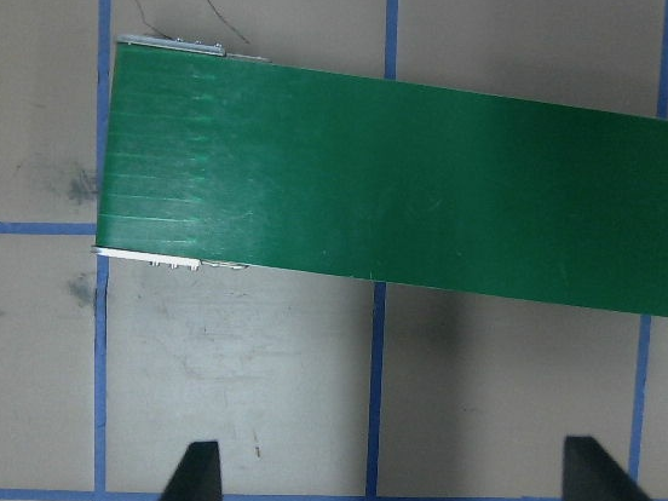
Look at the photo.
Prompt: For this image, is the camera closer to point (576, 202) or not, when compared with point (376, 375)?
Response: Yep.

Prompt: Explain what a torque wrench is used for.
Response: It is used to tighten bolts or nuts to a specific torque.

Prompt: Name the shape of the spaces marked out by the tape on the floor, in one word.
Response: Rectangular

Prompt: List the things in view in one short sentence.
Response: A green belt with metal pieces at one end lies over a pale surface marked with blue tape, with dark gripper tips at the bottom.

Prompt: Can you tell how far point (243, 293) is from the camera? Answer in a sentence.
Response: In this image, the depth of point (243, 293) is roughly 49.1cm.

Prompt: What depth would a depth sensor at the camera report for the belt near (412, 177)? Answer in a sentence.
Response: As far as I can tell, the belt near (412, 177) is 42.1cm from the camera.

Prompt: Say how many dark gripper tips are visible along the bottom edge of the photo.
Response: Two gripper tips

